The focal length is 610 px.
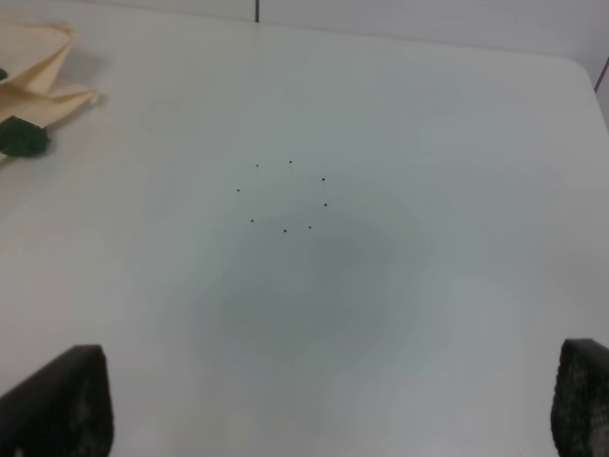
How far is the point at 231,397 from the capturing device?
39.2 centimetres

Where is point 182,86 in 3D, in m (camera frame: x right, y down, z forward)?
(-0.122, -0.143, 0.619)

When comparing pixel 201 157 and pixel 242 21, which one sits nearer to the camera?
pixel 201 157

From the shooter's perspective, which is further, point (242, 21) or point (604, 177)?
point (242, 21)

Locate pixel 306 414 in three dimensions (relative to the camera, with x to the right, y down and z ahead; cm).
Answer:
(0.1, 11.7, 38.6)

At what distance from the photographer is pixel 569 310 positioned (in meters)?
0.453

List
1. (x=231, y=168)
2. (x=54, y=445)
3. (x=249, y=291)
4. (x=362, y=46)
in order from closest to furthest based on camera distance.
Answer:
(x=54, y=445) → (x=249, y=291) → (x=231, y=168) → (x=362, y=46)

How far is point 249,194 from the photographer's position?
1.704 feet

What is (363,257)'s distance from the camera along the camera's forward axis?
1.569ft

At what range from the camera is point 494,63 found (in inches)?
26.67

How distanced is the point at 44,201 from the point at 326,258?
0.232 m

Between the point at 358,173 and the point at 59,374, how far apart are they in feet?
1.511

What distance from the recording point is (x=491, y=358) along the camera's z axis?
1.382 feet

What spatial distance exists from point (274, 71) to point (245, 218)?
214 millimetres

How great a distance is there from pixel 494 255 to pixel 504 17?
0.327m

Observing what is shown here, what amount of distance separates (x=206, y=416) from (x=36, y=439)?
312mm

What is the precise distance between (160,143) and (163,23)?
0.210 meters

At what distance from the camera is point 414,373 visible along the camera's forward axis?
0.410 metres

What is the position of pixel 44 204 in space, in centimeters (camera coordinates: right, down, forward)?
(-20.9, -1.9, 50.0)

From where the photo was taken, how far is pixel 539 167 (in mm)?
562

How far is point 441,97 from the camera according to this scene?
2.067ft

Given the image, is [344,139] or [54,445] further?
[344,139]

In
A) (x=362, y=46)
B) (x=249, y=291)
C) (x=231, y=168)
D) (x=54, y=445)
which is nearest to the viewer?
(x=54, y=445)
